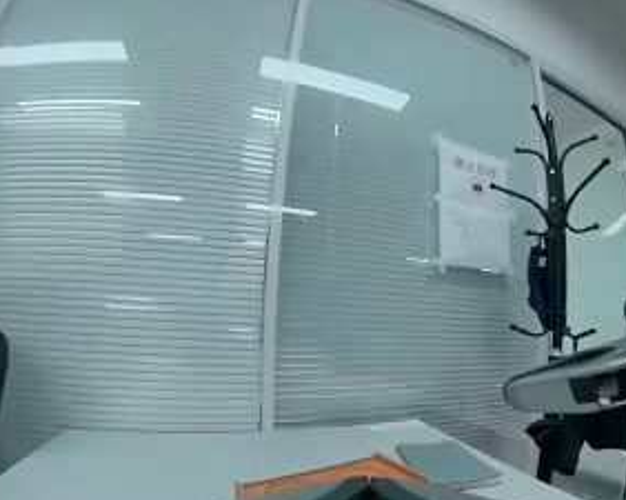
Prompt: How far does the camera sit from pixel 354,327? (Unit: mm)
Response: About 967 mm.

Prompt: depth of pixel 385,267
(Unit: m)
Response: About 1.024 m.

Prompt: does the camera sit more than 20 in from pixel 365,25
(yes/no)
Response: Yes.

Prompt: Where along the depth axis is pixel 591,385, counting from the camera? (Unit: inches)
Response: About 6.5 in.

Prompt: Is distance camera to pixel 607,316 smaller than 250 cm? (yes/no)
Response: Yes.

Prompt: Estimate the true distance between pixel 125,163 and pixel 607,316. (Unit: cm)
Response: About 214.5 cm.

